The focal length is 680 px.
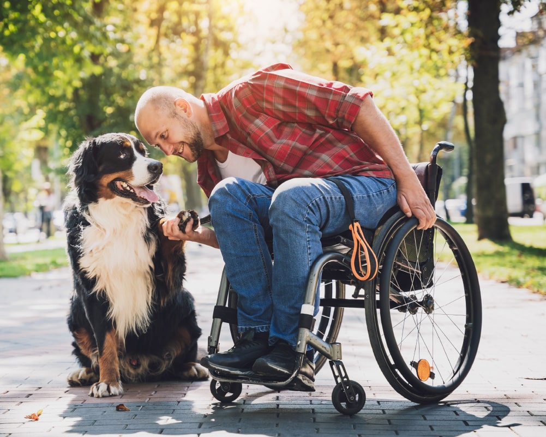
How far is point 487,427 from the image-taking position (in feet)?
9.05

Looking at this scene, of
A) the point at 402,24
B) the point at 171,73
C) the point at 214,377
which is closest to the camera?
the point at 214,377

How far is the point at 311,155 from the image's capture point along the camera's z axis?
3.32 m

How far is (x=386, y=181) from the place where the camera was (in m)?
3.22

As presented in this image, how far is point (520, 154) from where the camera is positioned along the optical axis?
5384 cm

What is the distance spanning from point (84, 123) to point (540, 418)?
57.9 feet

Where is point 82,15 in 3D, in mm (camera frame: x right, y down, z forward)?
(-3543, -3786, 12656)

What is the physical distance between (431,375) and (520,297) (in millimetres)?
4409

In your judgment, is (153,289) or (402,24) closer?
(153,289)

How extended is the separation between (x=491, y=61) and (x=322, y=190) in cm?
1146

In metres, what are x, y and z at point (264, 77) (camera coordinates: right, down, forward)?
(-0.04, -0.68, 3.28)

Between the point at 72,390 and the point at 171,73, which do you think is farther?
the point at 171,73

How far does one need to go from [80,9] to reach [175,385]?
10402 millimetres

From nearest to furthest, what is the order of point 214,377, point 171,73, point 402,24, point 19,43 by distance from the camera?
point 214,377 → point 19,43 → point 402,24 → point 171,73

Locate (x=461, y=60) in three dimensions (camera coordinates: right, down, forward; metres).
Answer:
(4.60, -3.85, 16.56)

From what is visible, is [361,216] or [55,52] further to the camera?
[55,52]

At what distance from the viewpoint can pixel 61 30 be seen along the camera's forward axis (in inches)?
501

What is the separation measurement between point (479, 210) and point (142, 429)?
11.5 meters

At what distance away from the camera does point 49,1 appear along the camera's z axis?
473 inches

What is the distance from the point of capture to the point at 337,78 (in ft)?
84.7

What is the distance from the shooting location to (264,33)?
2734 centimetres

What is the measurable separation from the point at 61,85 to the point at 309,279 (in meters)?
13.0

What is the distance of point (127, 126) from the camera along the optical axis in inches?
746
